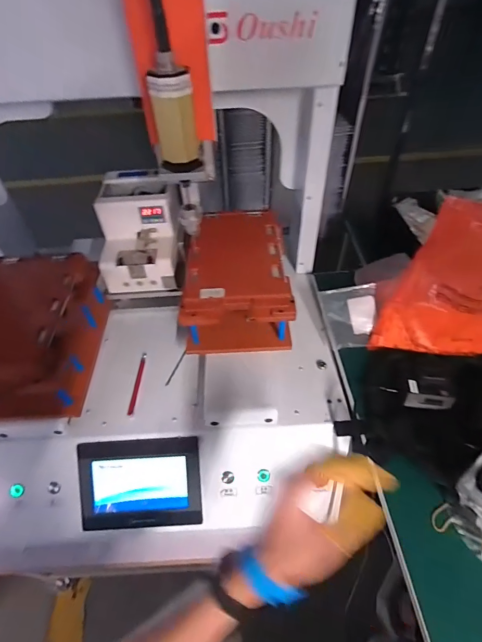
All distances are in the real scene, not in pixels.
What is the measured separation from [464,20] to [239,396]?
2145 mm

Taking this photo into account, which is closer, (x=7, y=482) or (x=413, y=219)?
(x=7, y=482)

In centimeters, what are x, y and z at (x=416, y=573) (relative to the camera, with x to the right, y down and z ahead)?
(21.5, 31.0, 43.8)

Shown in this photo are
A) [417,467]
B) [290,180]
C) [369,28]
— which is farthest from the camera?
[369,28]

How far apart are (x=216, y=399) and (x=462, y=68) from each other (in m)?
2.119

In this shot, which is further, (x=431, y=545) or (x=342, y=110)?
(x=342, y=110)

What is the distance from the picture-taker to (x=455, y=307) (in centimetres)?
55.7

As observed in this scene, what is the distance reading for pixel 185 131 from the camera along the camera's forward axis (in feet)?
1.481

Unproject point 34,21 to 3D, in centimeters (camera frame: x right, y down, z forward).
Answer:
(-33.5, -48.5, 57.7)

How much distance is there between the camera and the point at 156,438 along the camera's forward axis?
585mm

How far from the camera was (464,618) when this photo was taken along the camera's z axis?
1.329 ft

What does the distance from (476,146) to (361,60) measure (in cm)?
105.4

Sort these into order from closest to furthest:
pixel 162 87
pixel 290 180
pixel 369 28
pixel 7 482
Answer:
pixel 162 87, pixel 7 482, pixel 290 180, pixel 369 28

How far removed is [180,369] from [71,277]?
0.819 ft

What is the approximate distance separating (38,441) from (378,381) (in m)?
0.574

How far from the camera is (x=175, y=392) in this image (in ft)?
2.123

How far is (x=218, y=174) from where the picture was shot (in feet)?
4.498

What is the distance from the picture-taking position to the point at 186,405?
2.063 feet

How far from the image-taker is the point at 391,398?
570mm

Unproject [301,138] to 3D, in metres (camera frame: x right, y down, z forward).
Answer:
(0.112, -0.339, 0.661)

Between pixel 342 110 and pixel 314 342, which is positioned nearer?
pixel 314 342

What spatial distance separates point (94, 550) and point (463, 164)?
89.06 inches

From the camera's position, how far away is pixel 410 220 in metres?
1.129
